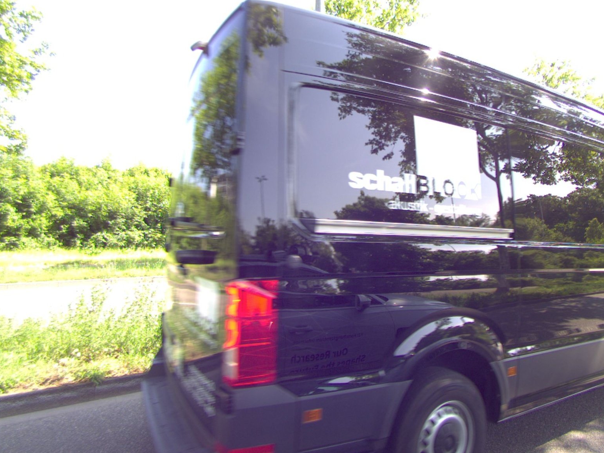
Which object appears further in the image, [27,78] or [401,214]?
[401,214]

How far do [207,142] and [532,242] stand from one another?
217cm

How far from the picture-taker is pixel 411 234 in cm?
193

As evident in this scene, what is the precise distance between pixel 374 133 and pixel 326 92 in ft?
1.04

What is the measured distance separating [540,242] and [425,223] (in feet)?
3.51

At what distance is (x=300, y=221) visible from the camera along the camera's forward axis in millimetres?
1671

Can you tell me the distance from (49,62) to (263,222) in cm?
87

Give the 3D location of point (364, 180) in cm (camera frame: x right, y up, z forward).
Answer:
(28, 19, 166)

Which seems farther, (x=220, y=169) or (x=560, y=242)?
(x=560, y=242)

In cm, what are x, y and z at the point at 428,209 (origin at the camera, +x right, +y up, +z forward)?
(69, 9, 203)

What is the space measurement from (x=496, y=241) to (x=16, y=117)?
2.34m

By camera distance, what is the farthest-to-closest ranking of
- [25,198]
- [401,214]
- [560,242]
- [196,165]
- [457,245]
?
[560,242] → [457,245] → [401,214] → [196,165] → [25,198]

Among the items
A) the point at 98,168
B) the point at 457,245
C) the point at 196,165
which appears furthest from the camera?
the point at 457,245

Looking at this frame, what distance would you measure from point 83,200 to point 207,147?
1.53 feet

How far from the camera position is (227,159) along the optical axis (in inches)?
55.8

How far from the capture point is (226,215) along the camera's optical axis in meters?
1.35

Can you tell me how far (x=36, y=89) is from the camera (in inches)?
51.3

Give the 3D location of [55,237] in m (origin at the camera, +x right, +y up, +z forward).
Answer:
(-0.78, -0.03, 1.27)

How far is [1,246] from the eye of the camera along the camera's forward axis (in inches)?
48.2

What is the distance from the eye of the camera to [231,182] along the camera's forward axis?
1.56 meters

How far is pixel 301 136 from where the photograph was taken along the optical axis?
1.62 m

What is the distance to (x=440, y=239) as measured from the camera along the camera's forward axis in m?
2.03

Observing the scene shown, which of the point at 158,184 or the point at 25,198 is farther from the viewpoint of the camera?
the point at 158,184
